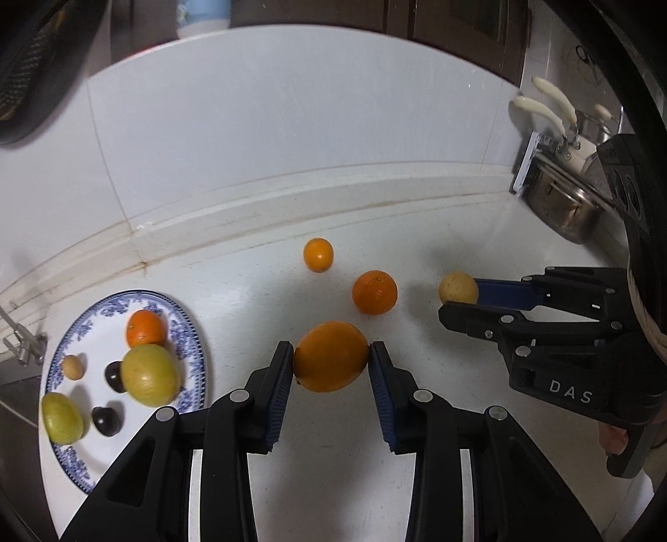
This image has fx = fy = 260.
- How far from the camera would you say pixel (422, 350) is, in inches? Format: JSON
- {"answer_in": 8.2}
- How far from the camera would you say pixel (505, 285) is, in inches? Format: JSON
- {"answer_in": 5.5}
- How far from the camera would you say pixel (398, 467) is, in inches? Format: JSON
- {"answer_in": 5.6}
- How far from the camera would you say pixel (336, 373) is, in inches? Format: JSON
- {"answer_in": 4.1}
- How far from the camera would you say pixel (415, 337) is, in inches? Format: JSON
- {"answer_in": 8.5}
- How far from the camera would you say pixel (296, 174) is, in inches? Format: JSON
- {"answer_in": 11.6}
